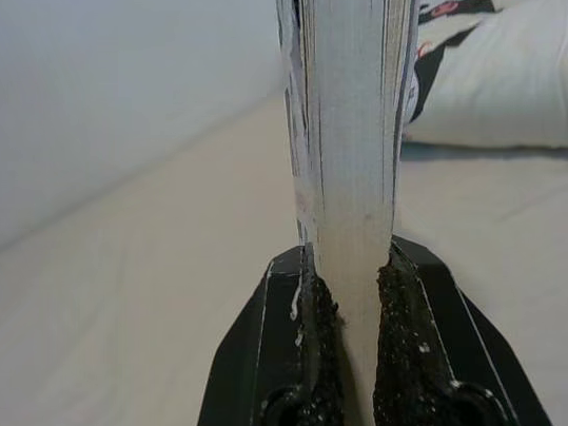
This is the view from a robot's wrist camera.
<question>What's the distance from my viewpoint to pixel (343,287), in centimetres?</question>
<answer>roughly 7.9cm</answer>
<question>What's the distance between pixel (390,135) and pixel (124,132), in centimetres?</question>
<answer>roughly 82.1cm</answer>
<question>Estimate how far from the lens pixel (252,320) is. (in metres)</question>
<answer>roughly 0.070m</answer>
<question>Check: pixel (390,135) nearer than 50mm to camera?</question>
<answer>nope</answer>
